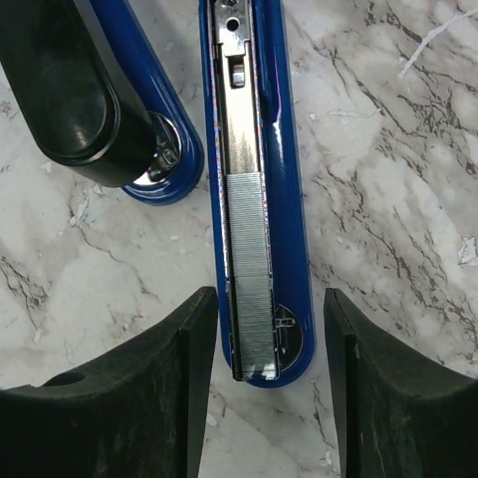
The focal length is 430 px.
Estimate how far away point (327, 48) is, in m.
0.167
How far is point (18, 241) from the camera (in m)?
0.183
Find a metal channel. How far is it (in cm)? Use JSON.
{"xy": [246, 218], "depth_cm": 14.5}
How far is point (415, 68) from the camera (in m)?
0.165
